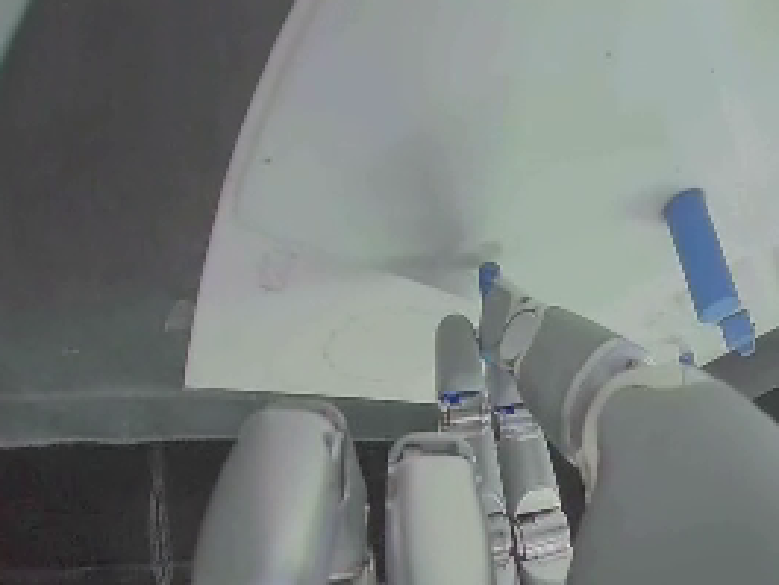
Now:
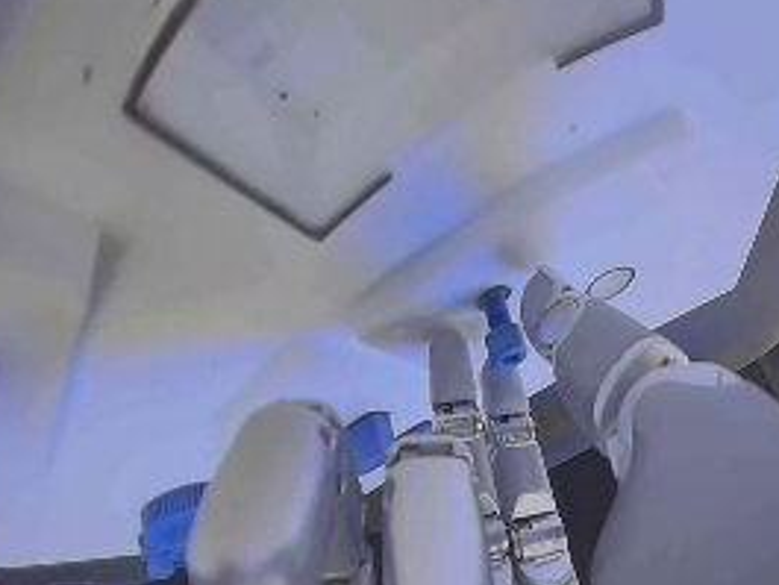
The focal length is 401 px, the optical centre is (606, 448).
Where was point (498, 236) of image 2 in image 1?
out of view
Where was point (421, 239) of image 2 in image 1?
out of view
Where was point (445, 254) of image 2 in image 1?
out of view
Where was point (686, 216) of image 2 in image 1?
out of view
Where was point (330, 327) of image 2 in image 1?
[771, 252]
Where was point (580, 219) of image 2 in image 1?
out of view
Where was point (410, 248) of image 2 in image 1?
out of view
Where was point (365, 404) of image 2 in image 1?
[746, 301]
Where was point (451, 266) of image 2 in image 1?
out of view
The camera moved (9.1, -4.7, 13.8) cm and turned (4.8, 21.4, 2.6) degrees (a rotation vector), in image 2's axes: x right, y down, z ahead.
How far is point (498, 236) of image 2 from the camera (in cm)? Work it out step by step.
Same point in image 1: out of view, so can't triangulate
Estimated depth ≈ 10.6 cm
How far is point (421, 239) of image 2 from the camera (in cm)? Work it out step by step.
Same point in image 1: out of view, so can't triangulate
Estimated depth ≈ 9.2 cm
